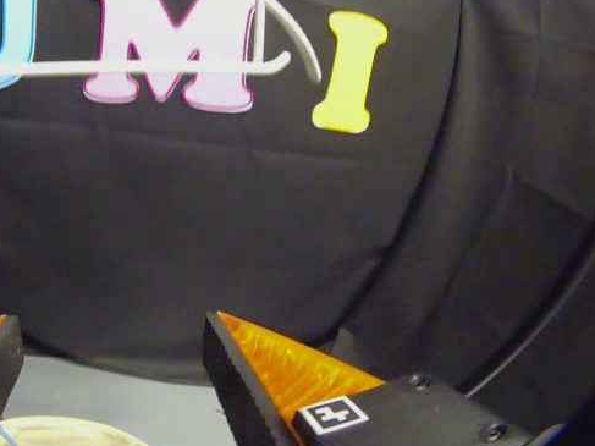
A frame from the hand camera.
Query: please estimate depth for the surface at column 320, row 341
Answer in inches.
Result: 51.6 in from the camera.
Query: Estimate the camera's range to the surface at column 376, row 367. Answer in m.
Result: It's 1.192 m away.
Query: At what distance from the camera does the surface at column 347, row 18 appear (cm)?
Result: The camera is 77.3 cm from the surface at column 347, row 18.
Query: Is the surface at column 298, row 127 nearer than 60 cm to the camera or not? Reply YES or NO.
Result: NO
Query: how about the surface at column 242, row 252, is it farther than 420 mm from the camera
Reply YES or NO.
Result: YES
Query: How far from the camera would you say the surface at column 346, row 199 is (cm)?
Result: Around 101.7 cm.
